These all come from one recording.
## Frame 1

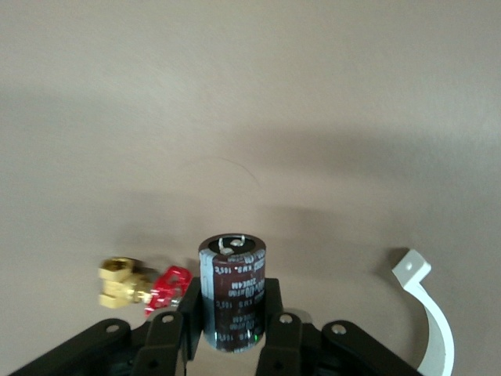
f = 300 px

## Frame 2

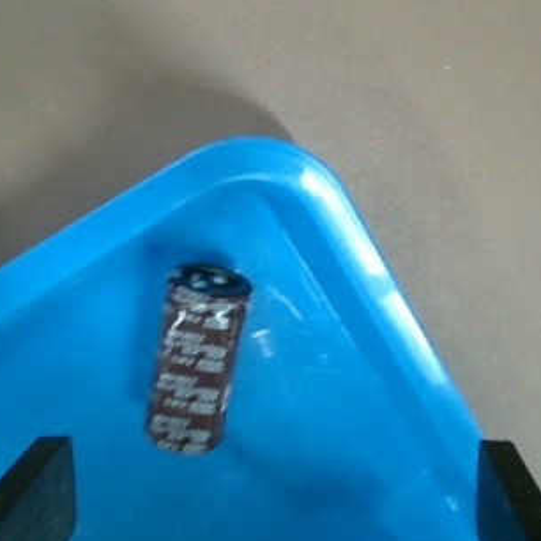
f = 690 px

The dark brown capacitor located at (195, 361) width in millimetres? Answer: approx. 25mm
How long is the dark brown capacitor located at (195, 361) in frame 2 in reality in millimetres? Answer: approx. 65mm
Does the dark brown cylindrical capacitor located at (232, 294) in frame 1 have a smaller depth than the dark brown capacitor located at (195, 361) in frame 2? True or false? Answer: true
